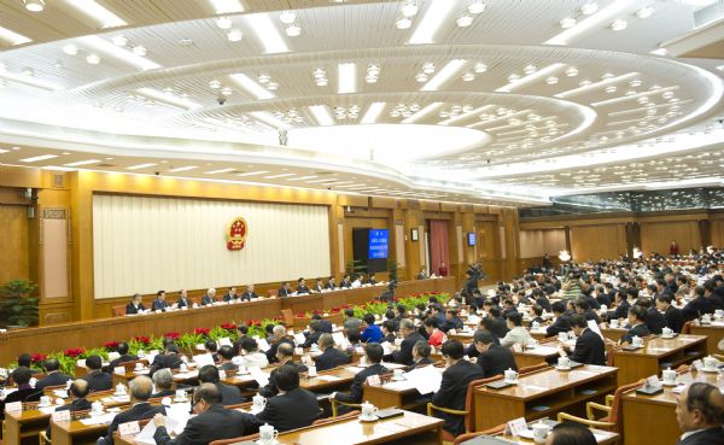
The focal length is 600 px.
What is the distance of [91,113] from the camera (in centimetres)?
1098

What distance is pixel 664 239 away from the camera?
34.5 meters

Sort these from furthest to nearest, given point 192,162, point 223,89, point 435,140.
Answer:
point 435,140 > point 192,162 > point 223,89

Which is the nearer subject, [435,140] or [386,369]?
[386,369]

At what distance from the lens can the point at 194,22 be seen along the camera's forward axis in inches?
258

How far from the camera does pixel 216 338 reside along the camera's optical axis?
12.0 meters

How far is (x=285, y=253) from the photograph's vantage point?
66.4ft

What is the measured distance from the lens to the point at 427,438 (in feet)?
14.4

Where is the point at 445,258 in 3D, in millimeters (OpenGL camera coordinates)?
(4084, -1763, -29203)

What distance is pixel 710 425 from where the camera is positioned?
302 cm

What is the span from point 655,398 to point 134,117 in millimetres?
9887

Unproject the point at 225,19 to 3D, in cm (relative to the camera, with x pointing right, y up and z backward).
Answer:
(-145, 215, -637)

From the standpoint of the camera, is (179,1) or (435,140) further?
(435,140)

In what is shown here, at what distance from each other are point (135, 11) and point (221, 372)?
3978 mm

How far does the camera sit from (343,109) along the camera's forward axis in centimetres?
1123

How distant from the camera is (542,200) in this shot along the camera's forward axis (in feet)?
108

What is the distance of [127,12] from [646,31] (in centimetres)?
581

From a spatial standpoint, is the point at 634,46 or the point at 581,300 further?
the point at 581,300

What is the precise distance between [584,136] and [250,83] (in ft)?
31.2

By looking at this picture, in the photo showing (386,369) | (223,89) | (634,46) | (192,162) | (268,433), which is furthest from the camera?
(192,162)

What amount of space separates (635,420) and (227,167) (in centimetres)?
1123

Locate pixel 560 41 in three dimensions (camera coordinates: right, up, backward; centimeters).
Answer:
(248, 226, -749)

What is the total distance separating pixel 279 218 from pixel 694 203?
24.4 metres
